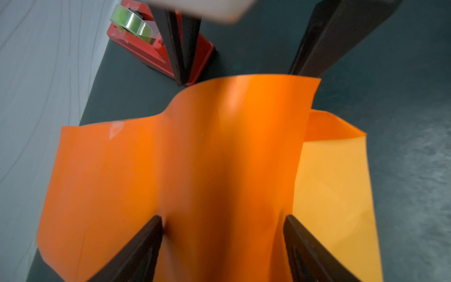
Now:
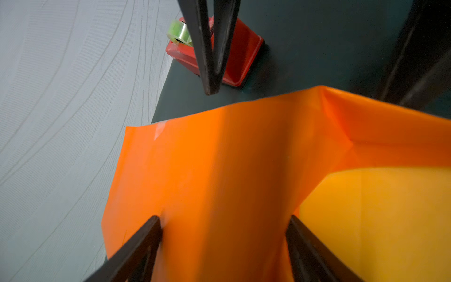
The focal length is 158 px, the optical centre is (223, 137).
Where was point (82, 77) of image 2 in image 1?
out of view
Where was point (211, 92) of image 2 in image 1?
moved
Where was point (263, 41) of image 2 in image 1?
[214, 47]
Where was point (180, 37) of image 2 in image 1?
[128, 26]
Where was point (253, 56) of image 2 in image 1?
[205, 60]
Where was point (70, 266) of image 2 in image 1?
out of view
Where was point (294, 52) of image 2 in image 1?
[239, 64]
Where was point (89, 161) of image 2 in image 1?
out of view
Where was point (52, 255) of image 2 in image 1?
out of view
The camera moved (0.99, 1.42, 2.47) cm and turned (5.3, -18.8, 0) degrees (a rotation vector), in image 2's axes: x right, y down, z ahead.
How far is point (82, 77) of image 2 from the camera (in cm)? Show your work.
Match in image 1: out of view, so can't triangulate
Depth by eye ≈ 34.7 cm
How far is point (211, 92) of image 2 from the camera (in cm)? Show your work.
Match in image 1: it moved, so can't triangulate
Depth by eye ≈ 10.7 cm
